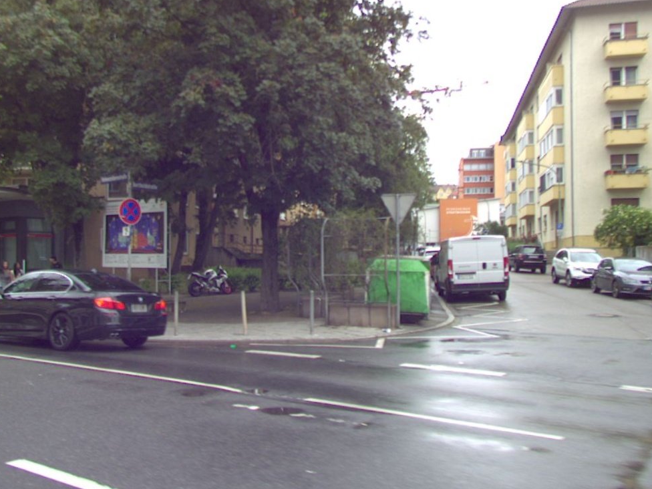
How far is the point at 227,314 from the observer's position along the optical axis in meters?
19.5

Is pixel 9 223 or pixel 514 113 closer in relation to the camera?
pixel 9 223

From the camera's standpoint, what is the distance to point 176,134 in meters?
15.5

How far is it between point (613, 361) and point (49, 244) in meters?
29.0

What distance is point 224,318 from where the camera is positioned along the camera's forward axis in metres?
18.1

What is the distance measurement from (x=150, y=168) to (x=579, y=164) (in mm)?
37922

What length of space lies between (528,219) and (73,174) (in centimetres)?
6184

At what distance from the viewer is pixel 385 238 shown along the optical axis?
15042 millimetres

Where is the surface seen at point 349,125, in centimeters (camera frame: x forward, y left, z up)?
(1990, -66, 344)

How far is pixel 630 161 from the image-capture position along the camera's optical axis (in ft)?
156

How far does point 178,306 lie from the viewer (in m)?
11.8

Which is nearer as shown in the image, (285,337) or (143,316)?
(143,316)

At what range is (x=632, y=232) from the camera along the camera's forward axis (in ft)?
135

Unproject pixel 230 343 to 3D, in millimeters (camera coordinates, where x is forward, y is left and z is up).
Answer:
(13296, 1926, -1931)

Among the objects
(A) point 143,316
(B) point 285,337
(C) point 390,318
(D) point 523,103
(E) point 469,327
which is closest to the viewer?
(A) point 143,316

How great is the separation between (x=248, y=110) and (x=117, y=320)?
735 cm

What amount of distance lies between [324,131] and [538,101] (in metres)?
48.8

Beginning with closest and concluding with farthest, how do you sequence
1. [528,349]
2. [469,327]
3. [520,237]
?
[528,349], [469,327], [520,237]

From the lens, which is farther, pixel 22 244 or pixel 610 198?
pixel 610 198

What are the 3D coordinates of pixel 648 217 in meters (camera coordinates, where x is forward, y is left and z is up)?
(40.09, -18.45, 1.51)

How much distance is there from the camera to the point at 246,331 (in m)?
15.0

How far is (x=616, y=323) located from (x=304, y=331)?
305 inches

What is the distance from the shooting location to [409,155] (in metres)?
25.6
